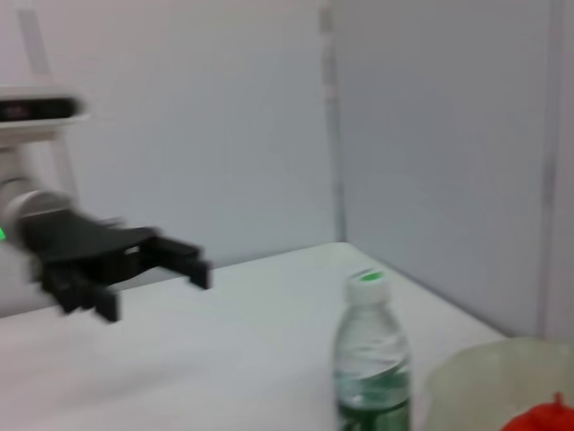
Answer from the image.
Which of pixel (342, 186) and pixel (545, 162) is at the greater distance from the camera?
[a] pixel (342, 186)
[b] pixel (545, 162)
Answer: a
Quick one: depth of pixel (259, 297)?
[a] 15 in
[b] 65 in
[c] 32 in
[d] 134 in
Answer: c
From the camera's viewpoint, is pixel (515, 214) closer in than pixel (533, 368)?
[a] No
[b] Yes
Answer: a
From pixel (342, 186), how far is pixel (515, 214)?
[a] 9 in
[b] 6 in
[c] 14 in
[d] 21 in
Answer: c
